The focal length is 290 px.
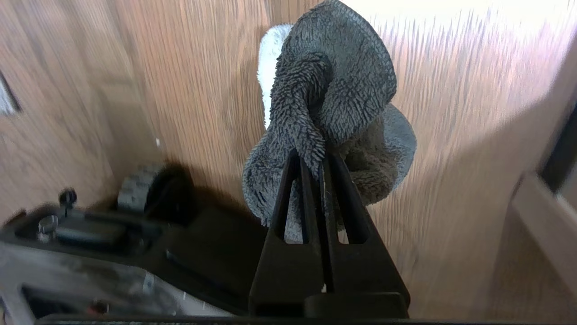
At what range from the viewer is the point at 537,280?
0.547m

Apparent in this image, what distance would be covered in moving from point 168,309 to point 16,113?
0.521 meters

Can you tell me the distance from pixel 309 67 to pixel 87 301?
41.8 cm

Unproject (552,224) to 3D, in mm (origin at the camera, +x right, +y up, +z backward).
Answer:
(340, -85, -357)

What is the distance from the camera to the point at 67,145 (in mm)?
584

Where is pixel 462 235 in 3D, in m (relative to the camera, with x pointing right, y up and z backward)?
(0.321, -0.141, -0.518)

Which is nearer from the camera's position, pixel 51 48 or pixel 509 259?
pixel 51 48

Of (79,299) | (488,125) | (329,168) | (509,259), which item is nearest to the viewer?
(329,168)

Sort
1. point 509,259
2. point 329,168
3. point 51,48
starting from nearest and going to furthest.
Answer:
1. point 329,168
2. point 51,48
3. point 509,259

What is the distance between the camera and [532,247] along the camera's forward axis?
504 millimetres

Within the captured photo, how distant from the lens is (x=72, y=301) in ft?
1.213

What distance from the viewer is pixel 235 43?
41.3 centimetres

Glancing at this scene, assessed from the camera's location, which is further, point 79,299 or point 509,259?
point 509,259

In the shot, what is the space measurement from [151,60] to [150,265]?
306 mm

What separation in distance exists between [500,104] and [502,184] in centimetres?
14.1

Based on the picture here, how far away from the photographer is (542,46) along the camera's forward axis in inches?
13.69

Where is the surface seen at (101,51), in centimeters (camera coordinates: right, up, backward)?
(-29.4, 16.9, -45.9)

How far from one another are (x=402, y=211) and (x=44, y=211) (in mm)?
559

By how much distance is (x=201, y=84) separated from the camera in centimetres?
45.6

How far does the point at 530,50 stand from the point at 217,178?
0.505m

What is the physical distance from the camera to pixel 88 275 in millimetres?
344

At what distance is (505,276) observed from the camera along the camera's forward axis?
0.555 meters

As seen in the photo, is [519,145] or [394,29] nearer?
[394,29]
